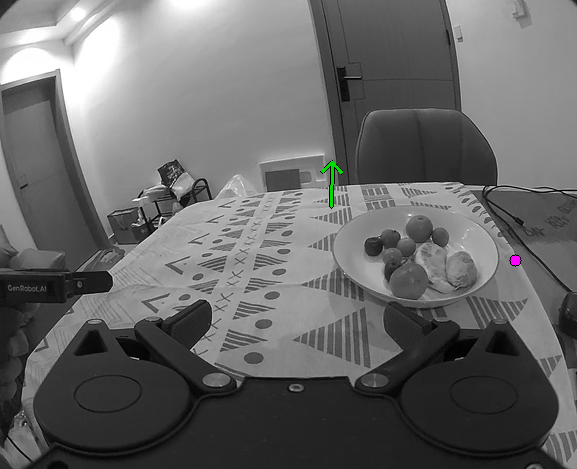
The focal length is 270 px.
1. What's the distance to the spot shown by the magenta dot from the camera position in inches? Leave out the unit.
9.9
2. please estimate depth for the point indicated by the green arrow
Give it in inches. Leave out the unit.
69.0
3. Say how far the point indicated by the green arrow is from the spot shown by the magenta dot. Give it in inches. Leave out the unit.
62.8
